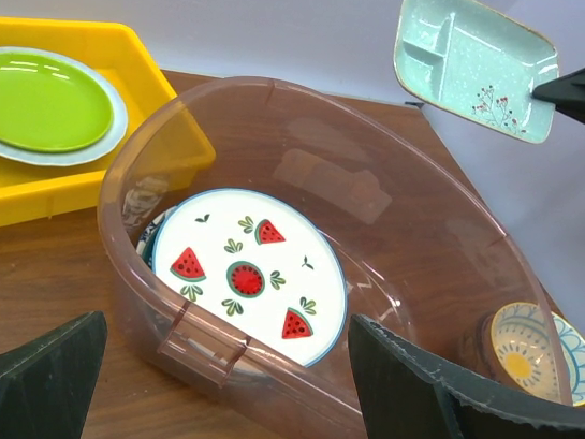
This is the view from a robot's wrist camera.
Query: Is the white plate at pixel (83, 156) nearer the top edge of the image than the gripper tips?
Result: yes
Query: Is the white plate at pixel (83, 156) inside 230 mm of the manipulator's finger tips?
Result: no
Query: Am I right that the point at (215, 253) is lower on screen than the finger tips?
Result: no
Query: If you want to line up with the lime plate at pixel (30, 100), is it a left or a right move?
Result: left
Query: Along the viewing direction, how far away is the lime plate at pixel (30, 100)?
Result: 444 mm
